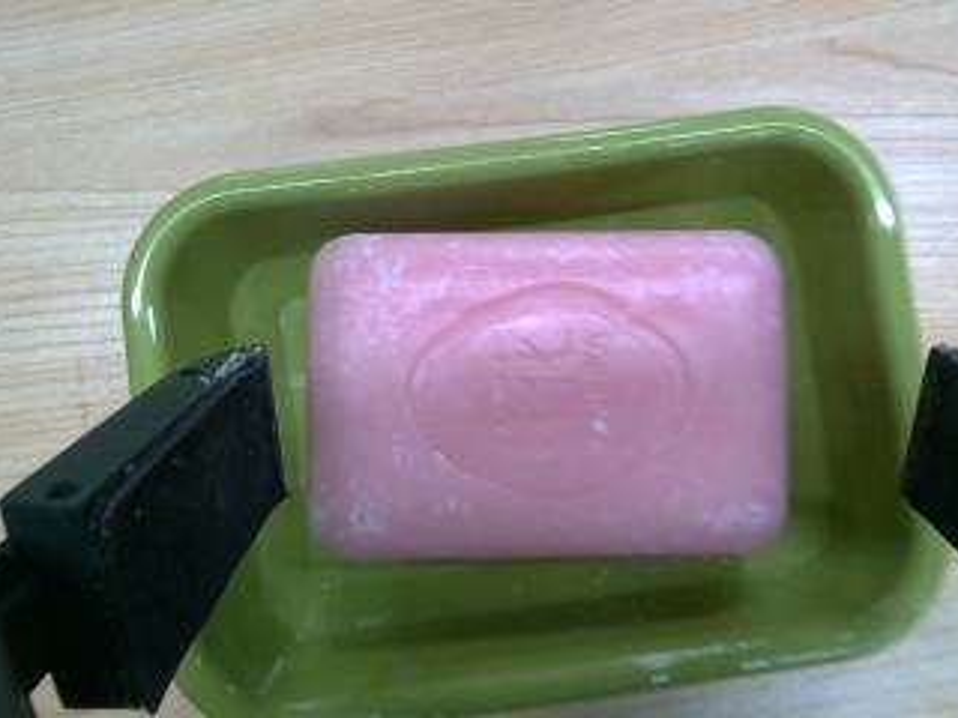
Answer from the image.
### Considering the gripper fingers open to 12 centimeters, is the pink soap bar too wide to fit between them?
No.

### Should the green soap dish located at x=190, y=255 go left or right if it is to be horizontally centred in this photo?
Right.

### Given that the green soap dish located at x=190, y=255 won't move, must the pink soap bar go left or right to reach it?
Left.

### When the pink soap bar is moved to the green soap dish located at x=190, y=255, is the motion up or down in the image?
Up.

